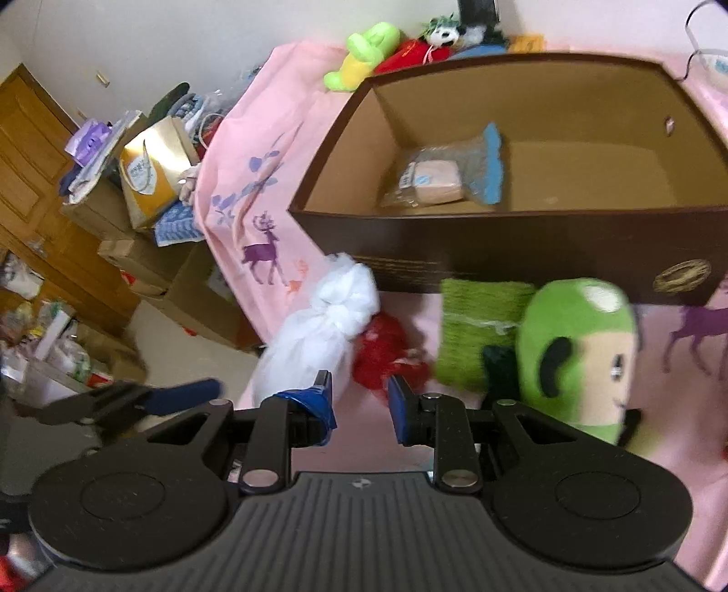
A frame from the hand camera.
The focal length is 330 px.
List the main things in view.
A black gripper, a large open brown box, a clear plastic bag with a pale pink item, a white mesh bundle, a red item, a green knitted cloth, a green plush toy, a pink tablecloth with deer, cardboard boxes and a wooden door are in view.
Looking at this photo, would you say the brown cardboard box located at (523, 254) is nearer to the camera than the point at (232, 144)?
yes
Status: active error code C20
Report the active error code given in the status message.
C20
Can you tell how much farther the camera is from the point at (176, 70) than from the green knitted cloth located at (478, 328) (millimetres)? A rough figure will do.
635 mm
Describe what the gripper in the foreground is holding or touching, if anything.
The gripper has a small piece of shiny blue material on its left finger, and nothing else is clearly held.
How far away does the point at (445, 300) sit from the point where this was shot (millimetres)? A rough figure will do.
218 mm
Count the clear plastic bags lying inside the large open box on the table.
One
